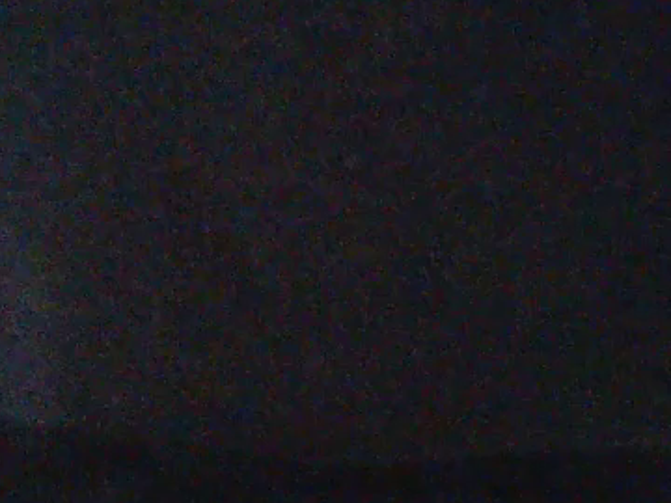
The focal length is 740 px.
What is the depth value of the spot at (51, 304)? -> 7 cm.
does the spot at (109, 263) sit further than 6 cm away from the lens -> Yes.
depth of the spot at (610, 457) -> 8 cm.
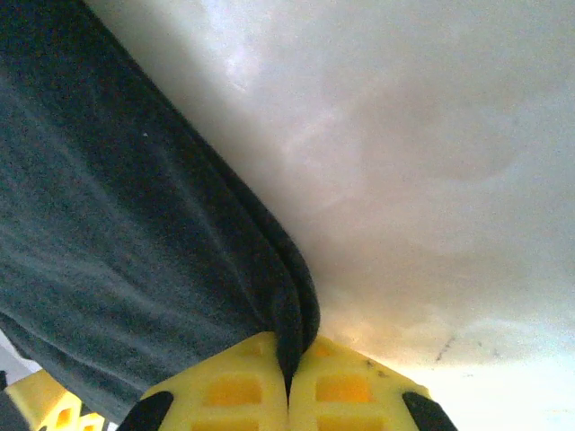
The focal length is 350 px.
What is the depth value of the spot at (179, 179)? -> 8 cm.
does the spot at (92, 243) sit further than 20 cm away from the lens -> No.
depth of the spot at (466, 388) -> 8 cm.
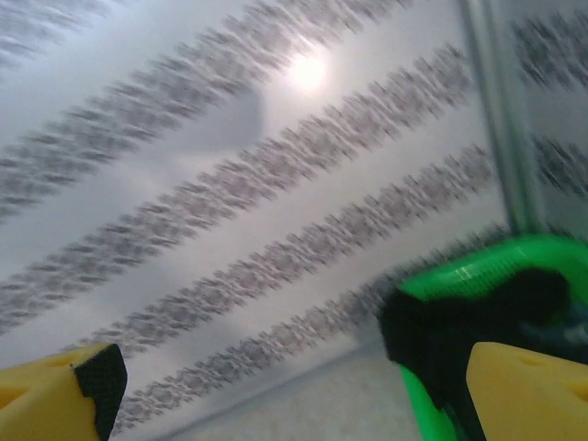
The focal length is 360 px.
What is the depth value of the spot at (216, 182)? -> 47 cm.
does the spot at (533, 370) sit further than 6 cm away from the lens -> Yes.
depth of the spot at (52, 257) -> 49 cm.
